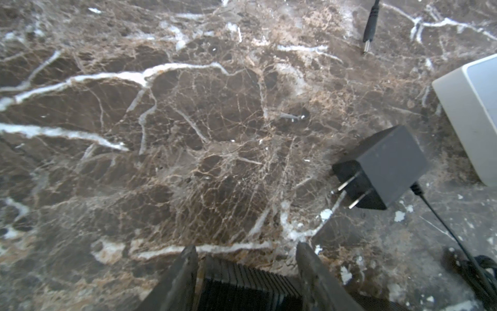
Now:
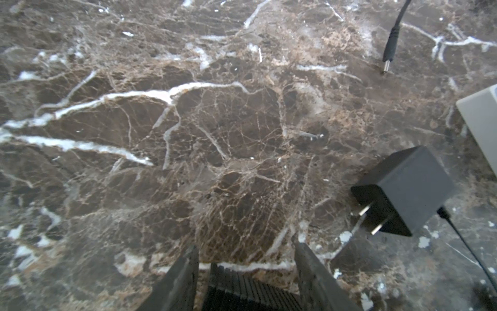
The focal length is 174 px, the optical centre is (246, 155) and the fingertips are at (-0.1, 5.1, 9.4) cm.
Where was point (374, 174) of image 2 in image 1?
[354, 153]
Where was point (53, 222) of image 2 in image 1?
[20, 213]
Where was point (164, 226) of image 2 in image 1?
[143, 212]
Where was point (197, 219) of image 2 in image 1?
[177, 204]
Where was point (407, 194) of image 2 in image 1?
[383, 170]
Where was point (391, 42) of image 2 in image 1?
[371, 22]
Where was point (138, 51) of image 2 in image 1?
[107, 30]
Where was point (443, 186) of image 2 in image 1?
[418, 163]
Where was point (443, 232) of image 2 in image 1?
[417, 206]
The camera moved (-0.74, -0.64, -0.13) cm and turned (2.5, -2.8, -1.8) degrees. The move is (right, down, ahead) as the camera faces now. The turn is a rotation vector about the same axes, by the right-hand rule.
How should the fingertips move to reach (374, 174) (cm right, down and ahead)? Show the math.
Match in image 1: (354, 153)
Lens distortion: small, but non-square pixels can throw off triangulation
Estimated depth ≈ 12.1 cm
Right of the camera = (x - centre x) × depth / focal length = (374 - 246) × 12.1 / 174 = 8.9 cm
Down from the camera = (y - centre y) × depth / focal length = (174 - 155) × 12.1 / 174 = 1.3 cm
From the fingertips = (right, down, depth) - fingertips = (8.9, 1.3, 12.1) - (-0.1, 5.1, 9.4) = (9.0, -3.8, 2.7) cm
Would closing now pinch that exact spot? no
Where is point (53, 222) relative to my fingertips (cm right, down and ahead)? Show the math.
Match in image 1: (20, 213)
Lens distortion: small
Without the rotation = (20, 213) rotated by (-2.5, 2.8, 1.8) degrees = (37, 211)
Shift in x = 37 - 53 = -16 px
Pixels from centre = 37 - 246 = -209 px
Depth = (focal length × move right - pixels from centre × move ahead) / shift = (174 × (-0.74) - (-209) × (-0.13)) / (-16) = (-128.76 - 27.17) / (-16) = -155.93 / (-16) = 9.7 cm
Right of the camera ≈ -10.7 cm
Down from the camera ≈ 3.5 cm
From the fingertips = (right, down, depth) - fingertips = (-10.7, 3.5, 9.7) - (-0.1, 5.1, 9.4) = (-10.6, -1.6, 0.3) cm
Would closing now pinch that exact spot? no
